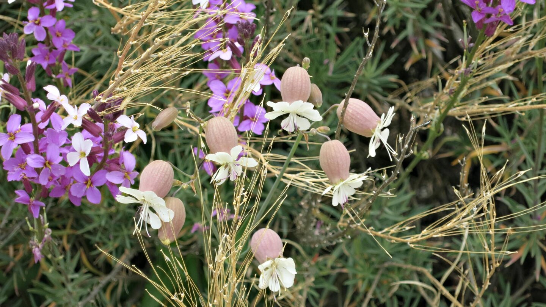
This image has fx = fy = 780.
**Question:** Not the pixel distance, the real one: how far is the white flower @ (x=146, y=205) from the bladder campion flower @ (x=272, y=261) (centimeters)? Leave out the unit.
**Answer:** 4.9

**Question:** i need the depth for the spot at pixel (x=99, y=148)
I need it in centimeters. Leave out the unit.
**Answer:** 30.4

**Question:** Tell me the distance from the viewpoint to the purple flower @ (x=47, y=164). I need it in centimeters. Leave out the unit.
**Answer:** 29.9

